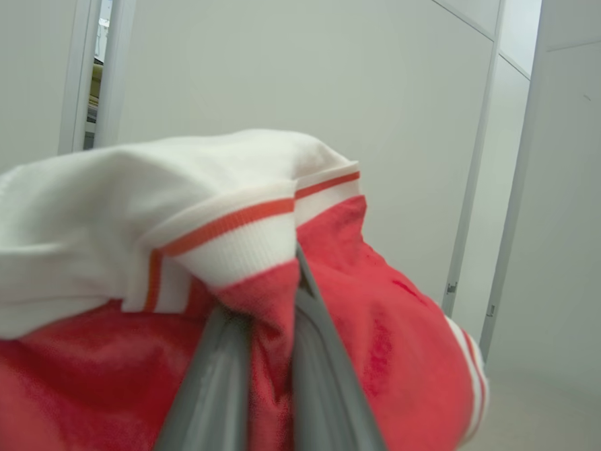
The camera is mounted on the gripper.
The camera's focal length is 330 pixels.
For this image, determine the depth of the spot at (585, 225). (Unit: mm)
Approx. 814mm.
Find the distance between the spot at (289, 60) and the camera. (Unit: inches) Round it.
Approx. 26in.
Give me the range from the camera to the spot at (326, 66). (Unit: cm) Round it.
Approx. 72cm.
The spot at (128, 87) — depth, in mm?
Approx. 510mm.
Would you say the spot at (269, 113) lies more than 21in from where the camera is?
Yes.
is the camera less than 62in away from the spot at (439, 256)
Yes.
